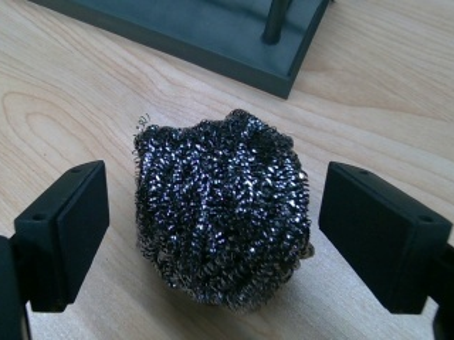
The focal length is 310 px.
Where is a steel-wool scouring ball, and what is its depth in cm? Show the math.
Position in the image: (222, 194)
Edges: (215, 121), (230, 307)
Apparent size = sqrt((230 - 215)^2 + (307 - 121)^2) = 187 px
Real size: about 5.7 cm
Depth = focal length * real size / apparent size = 310 * 5.7 / 187 = 9.4 cm
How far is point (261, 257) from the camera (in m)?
0.083
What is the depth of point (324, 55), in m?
0.174
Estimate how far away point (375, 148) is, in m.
0.146
